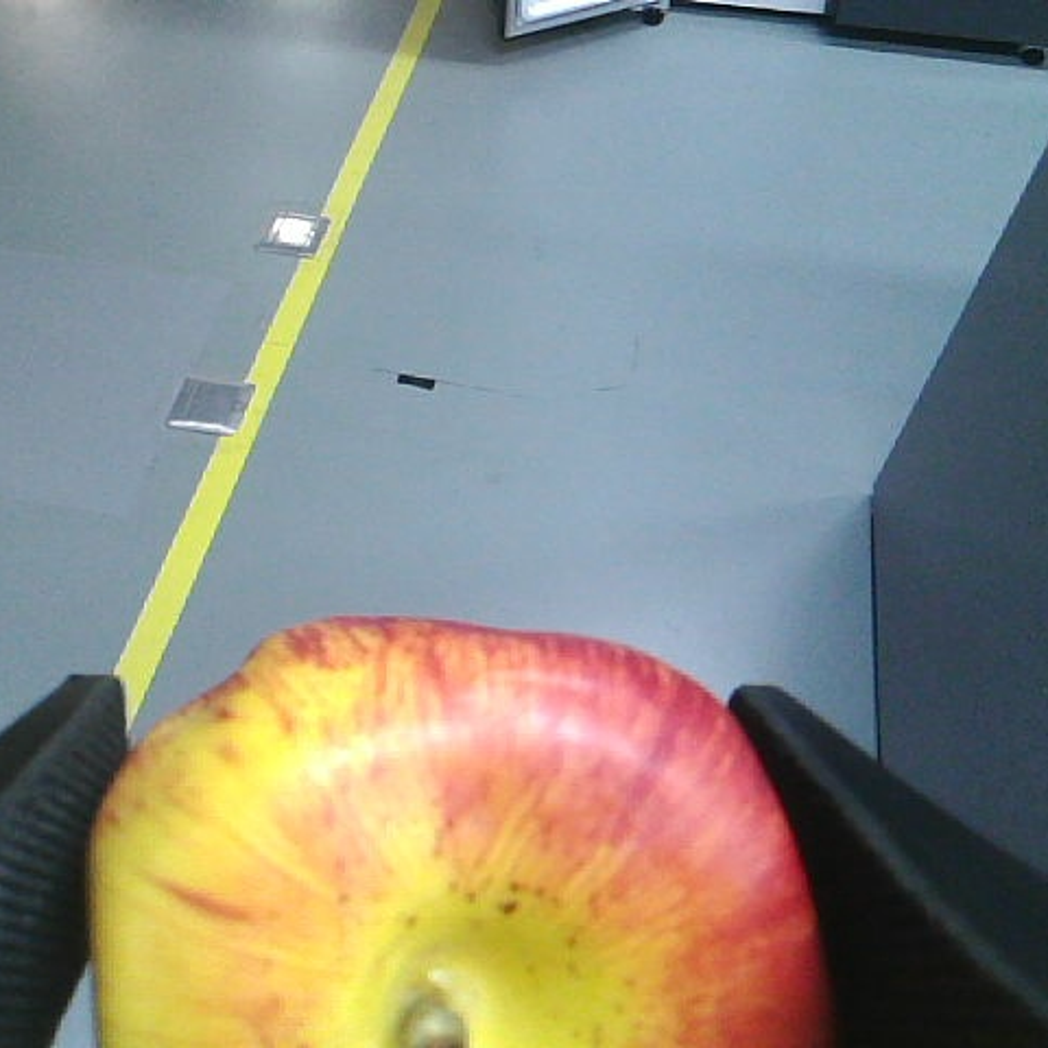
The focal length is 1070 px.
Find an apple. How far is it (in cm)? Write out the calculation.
Position in the image: (422, 835)
Opposite edges: (94, 832), (789, 832)
Apparent span = 789 - 94 = 695 px
True span ≈ 6.5 cm
Depth = focal length · true span / apparent span = 1070 · 6.5 / 695 = 10.0 cm
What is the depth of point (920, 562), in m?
1.33
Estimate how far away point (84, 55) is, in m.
2.44
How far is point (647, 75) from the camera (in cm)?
233.5
